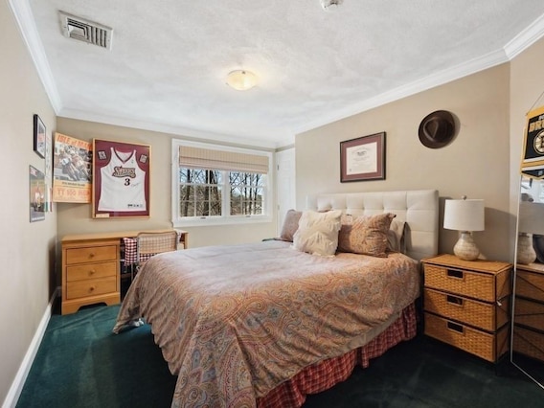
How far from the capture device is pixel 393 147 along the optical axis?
2966mm

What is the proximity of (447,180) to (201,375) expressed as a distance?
103 inches

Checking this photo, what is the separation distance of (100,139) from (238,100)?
2053 mm

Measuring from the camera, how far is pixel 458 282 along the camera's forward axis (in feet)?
6.75

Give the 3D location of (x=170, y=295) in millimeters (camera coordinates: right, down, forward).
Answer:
(-649, 581, 1644)

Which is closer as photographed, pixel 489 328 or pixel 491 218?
pixel 489 328

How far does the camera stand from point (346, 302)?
1.70 meters

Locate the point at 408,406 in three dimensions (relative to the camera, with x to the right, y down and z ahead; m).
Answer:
(0.80, 1.18, 1.54)

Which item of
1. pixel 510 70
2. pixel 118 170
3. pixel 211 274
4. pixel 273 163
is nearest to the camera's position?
pixel 211 274

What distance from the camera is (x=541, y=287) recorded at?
73.2 inches

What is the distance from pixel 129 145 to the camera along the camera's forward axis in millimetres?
3758

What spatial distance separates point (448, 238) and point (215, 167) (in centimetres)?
348

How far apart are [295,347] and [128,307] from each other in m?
1.71

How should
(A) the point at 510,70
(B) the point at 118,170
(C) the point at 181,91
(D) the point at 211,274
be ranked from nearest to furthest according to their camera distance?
(D) the point at 211,274 → (A) the point at 510,70 → (C) the point at 181,91 → (B) the point at 118,170

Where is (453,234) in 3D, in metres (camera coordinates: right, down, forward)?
(1.72, 0.29, 2.51)

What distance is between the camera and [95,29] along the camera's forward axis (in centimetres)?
183

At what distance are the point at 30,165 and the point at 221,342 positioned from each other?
210cm

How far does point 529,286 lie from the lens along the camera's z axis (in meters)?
1.92

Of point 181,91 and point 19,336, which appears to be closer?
point 19,336

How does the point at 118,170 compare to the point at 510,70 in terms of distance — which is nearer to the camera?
the point at 510,70

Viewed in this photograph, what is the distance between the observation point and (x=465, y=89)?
2.42 meters

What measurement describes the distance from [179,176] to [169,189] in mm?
274

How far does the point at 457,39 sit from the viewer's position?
2.01 meters
